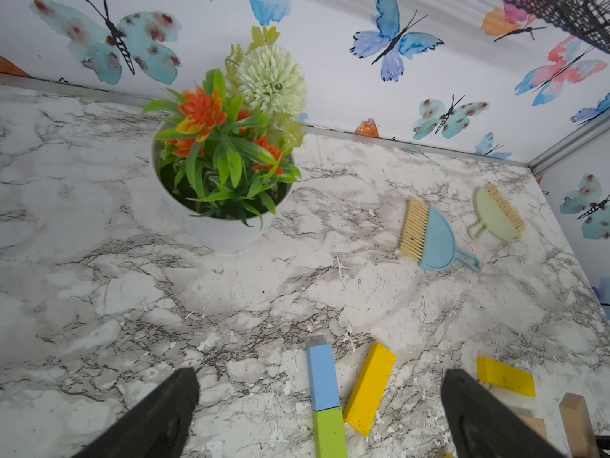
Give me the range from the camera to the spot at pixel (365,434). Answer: ~27.4 centimetres
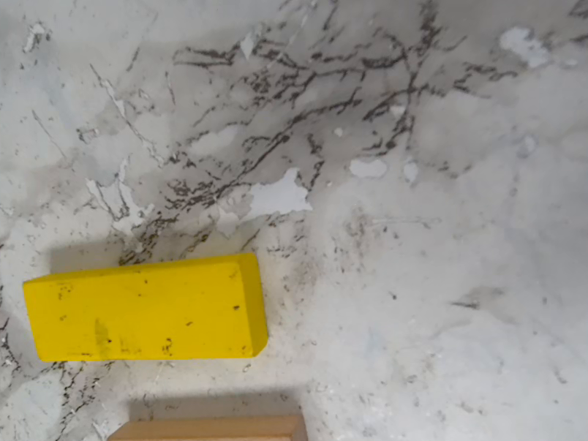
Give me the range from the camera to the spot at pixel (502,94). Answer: ~13.7 centimetres
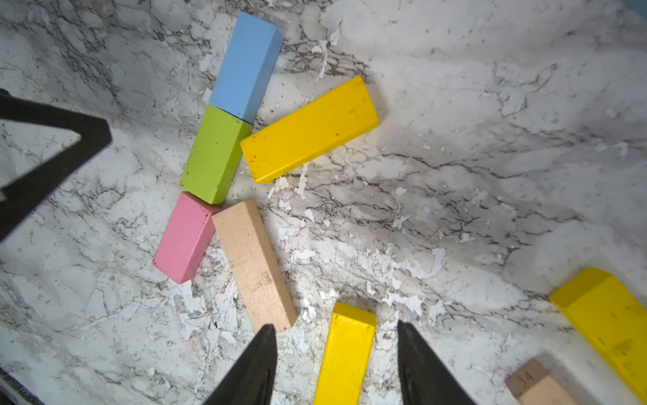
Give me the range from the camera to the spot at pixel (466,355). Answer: ~15.5 centimetres
